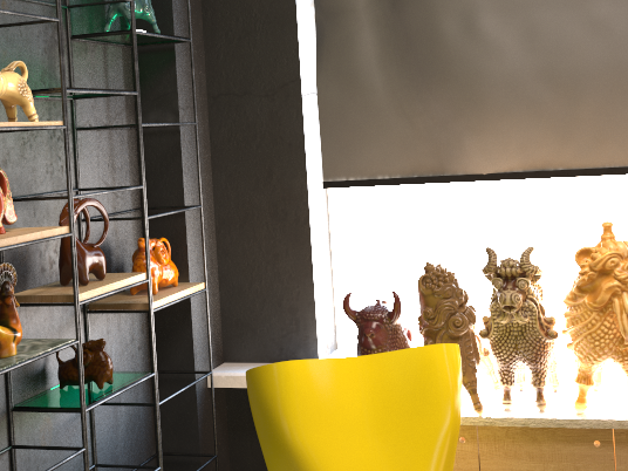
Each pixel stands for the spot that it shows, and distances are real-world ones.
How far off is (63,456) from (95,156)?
3.57 feet

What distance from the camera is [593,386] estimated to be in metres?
3.57

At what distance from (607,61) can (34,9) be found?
2.16m

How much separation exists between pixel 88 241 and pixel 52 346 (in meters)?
0.76

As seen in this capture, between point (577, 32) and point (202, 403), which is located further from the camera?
point (202, 403)

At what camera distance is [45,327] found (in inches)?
142

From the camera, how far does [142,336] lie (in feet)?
14.1

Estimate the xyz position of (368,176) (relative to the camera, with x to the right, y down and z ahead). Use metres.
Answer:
(0.23, -0.25, 4.33)

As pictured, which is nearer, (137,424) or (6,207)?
(6,207)

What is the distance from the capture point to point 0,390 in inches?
133

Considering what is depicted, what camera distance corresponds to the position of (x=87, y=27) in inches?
153

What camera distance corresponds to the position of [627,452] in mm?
3537

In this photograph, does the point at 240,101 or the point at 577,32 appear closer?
the point at 577,32

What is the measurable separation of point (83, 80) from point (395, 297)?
4.65 feet

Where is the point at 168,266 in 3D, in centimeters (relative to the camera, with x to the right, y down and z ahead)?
(-57, 12, 407)

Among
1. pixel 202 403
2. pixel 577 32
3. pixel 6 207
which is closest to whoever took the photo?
pixel 6 207

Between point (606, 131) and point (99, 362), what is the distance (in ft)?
6.86

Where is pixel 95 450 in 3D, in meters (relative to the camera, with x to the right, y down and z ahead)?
(-0.80, 0.78, 3.91)

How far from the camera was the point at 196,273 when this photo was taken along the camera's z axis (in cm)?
436

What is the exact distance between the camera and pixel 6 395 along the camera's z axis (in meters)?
3.40

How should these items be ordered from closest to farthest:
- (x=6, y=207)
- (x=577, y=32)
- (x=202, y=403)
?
(x=6, y=207) < (x=577, y=32) < (x=202, y=403)

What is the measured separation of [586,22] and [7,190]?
2.27 meters

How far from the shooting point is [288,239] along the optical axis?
4468mm
